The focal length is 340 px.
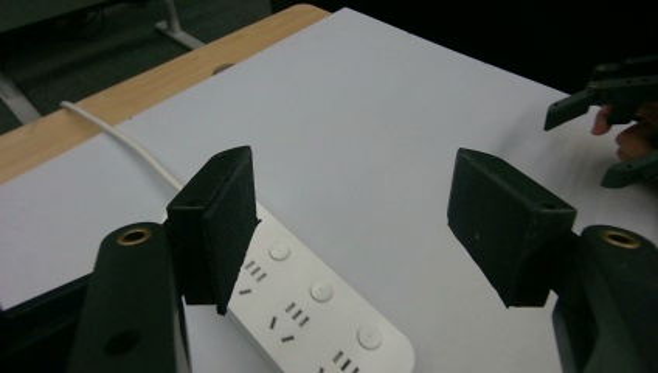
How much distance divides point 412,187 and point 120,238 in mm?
289

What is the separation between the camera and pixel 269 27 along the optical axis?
22.19 inches

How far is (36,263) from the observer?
0.849 feet

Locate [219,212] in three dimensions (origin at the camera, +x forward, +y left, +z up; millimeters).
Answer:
(78, 25, -6)

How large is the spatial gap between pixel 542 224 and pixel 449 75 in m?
0.439

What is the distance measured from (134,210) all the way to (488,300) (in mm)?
304

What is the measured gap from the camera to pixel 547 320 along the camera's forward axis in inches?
9.96

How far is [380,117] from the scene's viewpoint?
1.303ft

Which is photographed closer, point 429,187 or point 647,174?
point 647,174

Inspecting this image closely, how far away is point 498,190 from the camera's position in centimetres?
8.4

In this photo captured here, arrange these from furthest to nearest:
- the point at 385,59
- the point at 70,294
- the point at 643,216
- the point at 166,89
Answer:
the point at 385,59, the point at 166,89, the point at 643,216, the point at 70,294

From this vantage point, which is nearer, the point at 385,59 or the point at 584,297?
the point at 584,297

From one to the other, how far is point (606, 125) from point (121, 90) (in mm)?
547

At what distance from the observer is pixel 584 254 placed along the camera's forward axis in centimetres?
6.8

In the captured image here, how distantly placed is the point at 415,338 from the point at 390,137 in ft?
0.695

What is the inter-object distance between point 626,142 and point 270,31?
0.494 meters

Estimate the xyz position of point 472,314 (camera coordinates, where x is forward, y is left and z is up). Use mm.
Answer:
(253, -110, -97)

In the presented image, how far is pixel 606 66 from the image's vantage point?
0.963ft

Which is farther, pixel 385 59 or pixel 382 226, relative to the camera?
pixel 385 59

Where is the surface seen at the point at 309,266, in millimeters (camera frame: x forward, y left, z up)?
(237, 13, -57)

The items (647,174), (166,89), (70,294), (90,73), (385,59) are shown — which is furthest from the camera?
(90,73)

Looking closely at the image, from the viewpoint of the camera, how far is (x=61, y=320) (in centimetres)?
6.3

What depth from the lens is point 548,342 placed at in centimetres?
24.2
